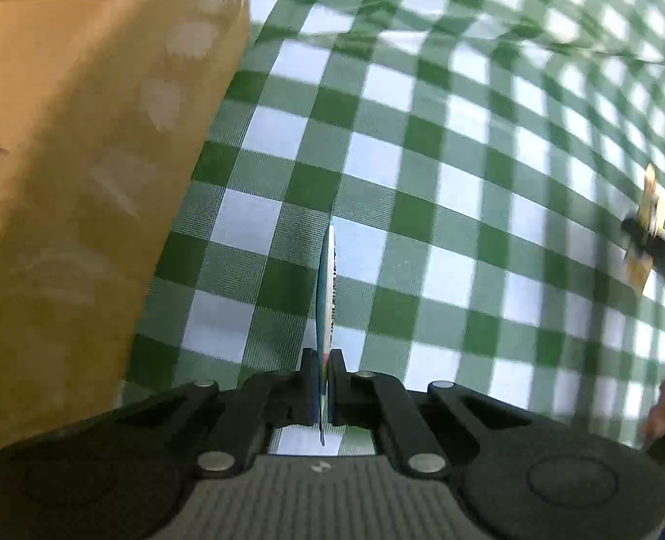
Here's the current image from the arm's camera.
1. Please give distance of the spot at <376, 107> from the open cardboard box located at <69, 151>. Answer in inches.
Somewhere around 7.0 in.
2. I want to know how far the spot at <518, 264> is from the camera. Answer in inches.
It's about 8.3 in away.
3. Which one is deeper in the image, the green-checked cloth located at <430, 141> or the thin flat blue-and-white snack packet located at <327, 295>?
The green-checked cloth is more distant.
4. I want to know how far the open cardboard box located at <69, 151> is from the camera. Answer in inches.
The depth is 2.9 in.
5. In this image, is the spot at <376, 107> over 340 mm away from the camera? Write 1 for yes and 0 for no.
0
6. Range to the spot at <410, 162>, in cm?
Depth: 20.5 cm.
